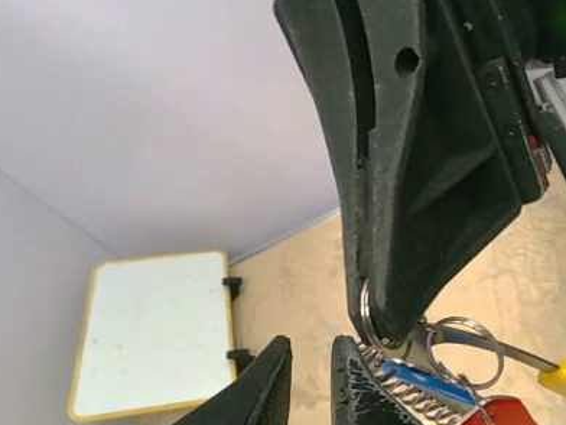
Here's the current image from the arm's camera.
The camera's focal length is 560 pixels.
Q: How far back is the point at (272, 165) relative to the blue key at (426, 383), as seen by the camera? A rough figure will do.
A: 74 cm.
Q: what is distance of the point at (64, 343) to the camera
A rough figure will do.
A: 85 cm.
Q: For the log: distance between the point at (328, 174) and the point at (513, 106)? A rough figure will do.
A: 71 cm.
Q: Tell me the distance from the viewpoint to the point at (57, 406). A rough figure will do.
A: 79 cm.
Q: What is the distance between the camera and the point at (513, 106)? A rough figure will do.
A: 18 cm.
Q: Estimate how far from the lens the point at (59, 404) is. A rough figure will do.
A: 80 cm.
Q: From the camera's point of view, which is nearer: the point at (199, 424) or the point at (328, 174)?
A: The point at (199, 424).
